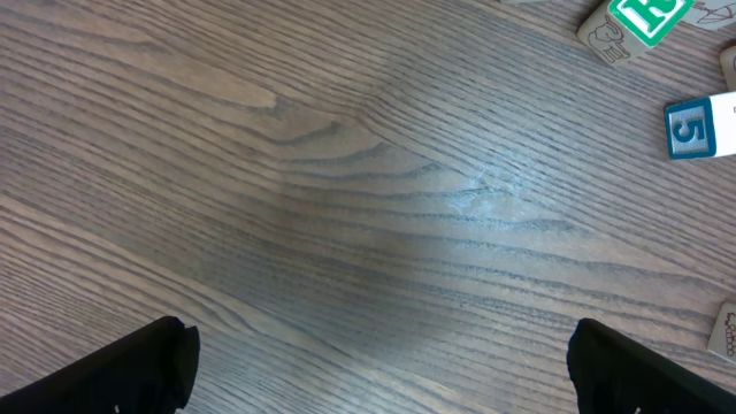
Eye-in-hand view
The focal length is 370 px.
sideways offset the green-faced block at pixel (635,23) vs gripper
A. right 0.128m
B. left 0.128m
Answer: A
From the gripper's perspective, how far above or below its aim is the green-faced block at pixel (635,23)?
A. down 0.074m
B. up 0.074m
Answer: B
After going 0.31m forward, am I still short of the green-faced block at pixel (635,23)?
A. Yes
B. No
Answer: B
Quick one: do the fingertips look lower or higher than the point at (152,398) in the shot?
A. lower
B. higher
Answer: B
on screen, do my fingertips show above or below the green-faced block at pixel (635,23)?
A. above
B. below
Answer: B
